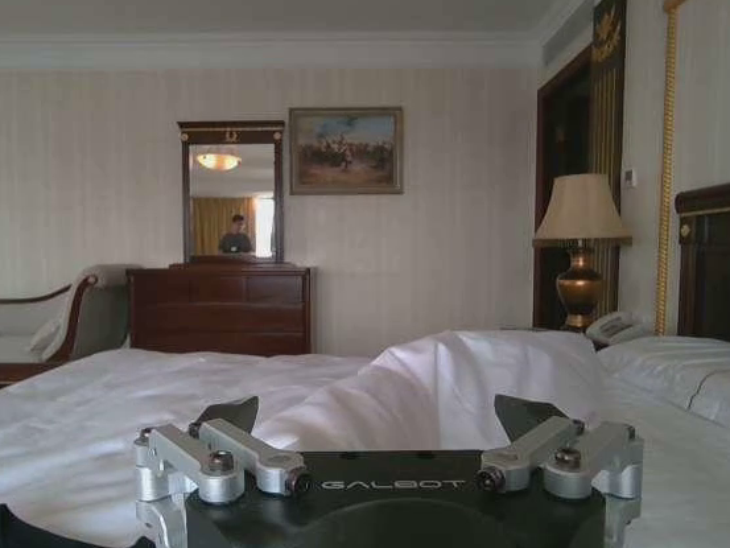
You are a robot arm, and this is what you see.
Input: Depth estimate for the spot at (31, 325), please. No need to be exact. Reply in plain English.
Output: Maybe 352 centimetres.
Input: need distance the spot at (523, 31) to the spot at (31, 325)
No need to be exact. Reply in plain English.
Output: It's about 396 centimetres.
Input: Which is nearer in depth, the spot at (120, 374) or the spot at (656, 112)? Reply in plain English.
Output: The spot at (120, 374) sits closer.
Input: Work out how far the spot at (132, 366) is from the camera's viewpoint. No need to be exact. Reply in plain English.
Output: It's roughly 150 centimetres from the lens.
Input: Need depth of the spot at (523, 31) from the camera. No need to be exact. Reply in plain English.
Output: The spot at (523, 31) sits about 361 centimetres away.
